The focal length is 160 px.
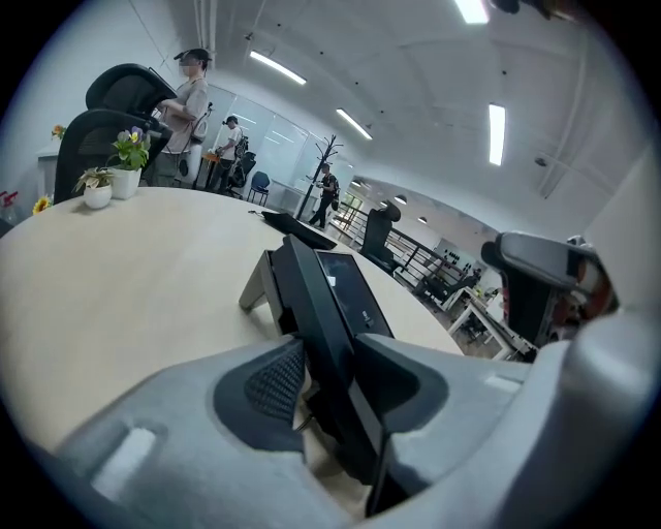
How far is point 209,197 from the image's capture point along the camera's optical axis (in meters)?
0.419

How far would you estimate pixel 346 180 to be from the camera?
200.81 inches

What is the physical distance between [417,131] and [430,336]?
16.077 feet

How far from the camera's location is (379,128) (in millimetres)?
3730

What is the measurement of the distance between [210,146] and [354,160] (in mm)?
4289

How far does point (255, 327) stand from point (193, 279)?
0.329 ft

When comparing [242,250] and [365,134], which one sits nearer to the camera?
[242,250]

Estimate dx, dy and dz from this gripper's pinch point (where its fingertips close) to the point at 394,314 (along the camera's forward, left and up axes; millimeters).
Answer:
(244, -147, -76)

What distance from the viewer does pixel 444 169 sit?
10.135ft

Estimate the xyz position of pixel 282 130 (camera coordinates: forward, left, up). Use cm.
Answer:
(319.4, 122.3, 334.4)

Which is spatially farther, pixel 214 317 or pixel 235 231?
pixel 235 231

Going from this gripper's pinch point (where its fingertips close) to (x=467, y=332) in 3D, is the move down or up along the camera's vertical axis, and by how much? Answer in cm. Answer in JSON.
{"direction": "down", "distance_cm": 163.7}

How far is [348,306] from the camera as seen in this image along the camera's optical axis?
0.138 metres

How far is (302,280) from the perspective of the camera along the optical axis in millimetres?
100

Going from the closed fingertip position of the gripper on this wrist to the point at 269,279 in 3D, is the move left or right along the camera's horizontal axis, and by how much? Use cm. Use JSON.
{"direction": "left", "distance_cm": 5.5}

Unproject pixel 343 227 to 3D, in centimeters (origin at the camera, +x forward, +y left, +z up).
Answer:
(525.5, -44.0, 116.4)

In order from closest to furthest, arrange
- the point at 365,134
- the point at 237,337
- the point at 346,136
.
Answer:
the point at 237,337 < the point at 365,134 < the point at 346,136

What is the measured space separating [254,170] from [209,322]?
4.486 meters

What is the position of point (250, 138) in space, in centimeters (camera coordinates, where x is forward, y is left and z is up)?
(292.3, 191.6, 294.6)

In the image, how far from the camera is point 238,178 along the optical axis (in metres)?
2.904

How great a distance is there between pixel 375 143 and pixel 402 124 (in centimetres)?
147.4

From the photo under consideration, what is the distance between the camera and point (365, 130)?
3140mm

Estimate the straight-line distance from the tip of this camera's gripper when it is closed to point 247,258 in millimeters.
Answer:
219

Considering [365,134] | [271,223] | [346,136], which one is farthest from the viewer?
[346,136]

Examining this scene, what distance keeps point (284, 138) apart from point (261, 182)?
142.9 centimetres

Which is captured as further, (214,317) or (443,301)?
(443,301)

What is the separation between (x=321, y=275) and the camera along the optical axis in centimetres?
12.5
